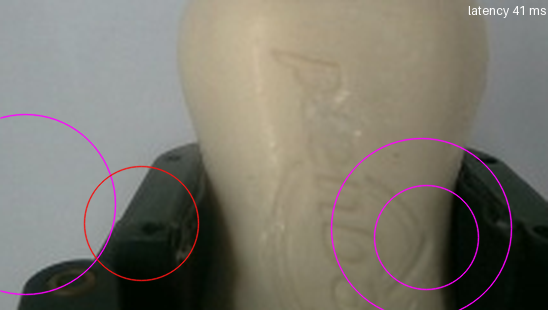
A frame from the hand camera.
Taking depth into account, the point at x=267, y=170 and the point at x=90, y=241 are 14 cm apart.
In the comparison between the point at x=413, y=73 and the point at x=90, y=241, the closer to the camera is the point at x=413, y=73.
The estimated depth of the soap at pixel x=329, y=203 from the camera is 7 cm.
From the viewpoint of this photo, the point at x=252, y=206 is 7 cm away.
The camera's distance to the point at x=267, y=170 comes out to 7 cm.
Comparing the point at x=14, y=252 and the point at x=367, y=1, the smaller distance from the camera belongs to the point at x=367, y=1.
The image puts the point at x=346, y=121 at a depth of 7 cm.
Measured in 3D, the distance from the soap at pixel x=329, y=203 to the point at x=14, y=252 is 15 cm.
